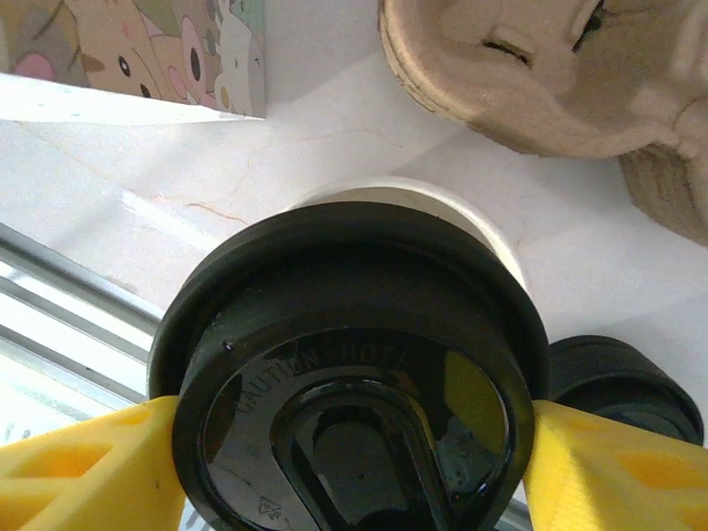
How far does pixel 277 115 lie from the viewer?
215 mm

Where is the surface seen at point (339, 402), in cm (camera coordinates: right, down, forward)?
(-0.2, 2.4, 7.8)

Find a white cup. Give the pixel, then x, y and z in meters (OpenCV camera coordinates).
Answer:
(443, 198), at (0.046, -0.034, 0.219)

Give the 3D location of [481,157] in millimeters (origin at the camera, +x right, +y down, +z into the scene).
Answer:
(65, -54, 217)

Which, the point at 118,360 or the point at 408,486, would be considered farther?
the point at 118,360

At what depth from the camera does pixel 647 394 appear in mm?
204

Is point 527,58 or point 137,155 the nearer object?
point 527,58

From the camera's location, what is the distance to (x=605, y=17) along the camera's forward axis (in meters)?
0.157

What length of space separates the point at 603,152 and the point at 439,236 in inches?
3.37

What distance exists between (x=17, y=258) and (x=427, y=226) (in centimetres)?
25.7

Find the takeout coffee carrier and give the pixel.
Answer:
(520,56)

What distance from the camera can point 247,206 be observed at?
0.229m

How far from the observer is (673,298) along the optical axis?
234mm

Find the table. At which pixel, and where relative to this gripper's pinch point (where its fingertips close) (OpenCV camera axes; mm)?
[311,133], offset (-22, -100, 123)

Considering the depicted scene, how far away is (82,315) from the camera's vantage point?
0.815 ft

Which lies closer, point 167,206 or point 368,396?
point 368,396

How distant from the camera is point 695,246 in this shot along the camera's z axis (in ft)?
0.739

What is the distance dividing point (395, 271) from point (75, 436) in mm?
62

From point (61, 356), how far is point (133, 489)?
0.238 meters

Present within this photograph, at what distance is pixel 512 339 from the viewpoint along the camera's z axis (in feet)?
0.315
